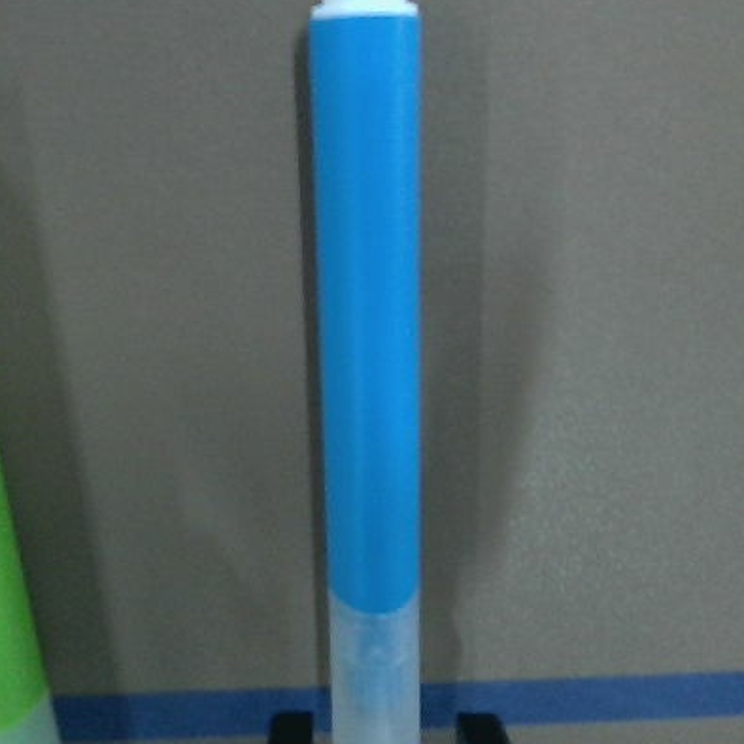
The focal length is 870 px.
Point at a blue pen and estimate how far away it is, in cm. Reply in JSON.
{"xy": [367, 21], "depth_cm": 11.9}
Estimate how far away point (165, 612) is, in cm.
15.4
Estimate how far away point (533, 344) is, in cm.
14.6
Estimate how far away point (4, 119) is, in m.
0.133
